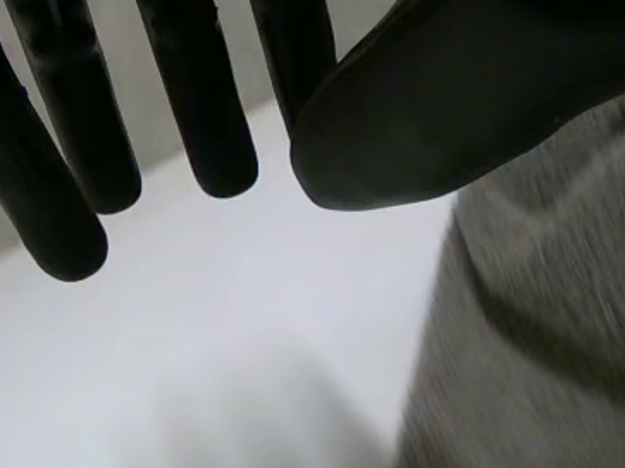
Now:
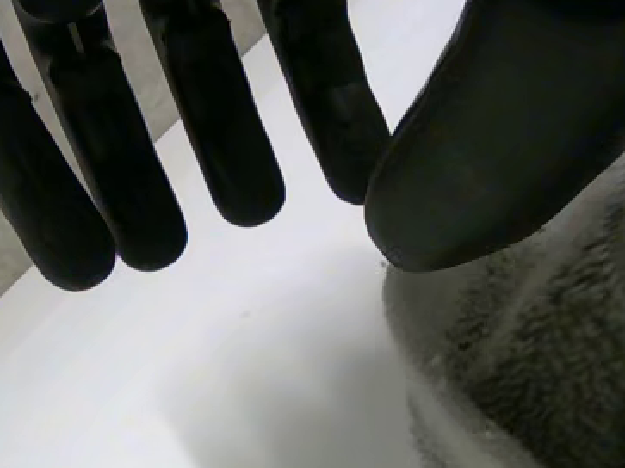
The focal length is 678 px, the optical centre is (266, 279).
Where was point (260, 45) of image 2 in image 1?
hidden
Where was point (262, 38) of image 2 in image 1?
hidden
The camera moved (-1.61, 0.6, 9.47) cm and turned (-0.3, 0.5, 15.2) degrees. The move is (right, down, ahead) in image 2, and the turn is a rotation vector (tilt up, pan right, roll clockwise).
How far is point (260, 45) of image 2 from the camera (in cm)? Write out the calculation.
In image 1: hidden, so can't triangulate
Depth by eye ≈ 62.9 cm
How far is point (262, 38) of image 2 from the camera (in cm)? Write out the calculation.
In image 1: hidden, so can't triangulate
Depth by eye ≈ 64.8 cm
